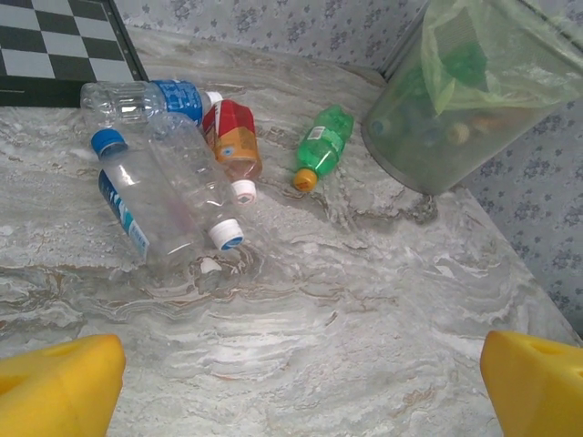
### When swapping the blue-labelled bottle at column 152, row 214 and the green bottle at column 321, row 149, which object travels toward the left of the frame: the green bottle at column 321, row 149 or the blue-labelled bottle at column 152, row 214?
the green bottle

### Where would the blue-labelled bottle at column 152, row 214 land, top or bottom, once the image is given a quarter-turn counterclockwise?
bottom

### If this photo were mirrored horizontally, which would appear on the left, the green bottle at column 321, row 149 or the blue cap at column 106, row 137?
the green bottle

